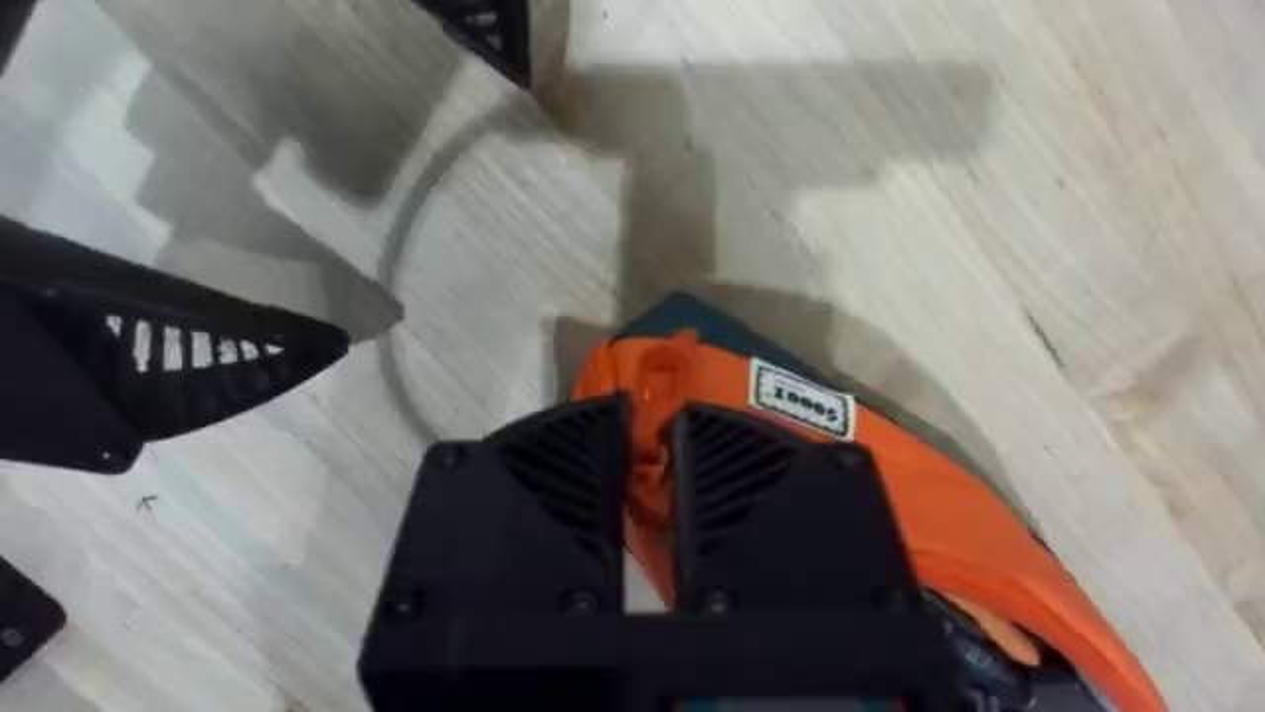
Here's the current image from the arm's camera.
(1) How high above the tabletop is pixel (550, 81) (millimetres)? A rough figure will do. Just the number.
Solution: 0
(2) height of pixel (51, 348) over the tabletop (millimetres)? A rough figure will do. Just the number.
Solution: 110
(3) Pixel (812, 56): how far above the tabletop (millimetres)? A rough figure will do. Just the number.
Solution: 0
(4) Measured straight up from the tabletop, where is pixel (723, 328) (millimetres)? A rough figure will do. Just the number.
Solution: 17
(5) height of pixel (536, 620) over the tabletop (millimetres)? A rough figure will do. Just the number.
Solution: 183
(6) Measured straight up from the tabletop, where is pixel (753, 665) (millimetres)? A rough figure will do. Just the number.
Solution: 191
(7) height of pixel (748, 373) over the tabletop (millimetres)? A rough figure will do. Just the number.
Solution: 66
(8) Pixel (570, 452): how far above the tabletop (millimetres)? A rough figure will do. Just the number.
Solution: 135
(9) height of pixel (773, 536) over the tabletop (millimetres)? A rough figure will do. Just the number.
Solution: 167
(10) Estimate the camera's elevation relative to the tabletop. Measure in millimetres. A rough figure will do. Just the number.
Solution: 261
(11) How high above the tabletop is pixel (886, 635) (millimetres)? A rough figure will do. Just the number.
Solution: 188
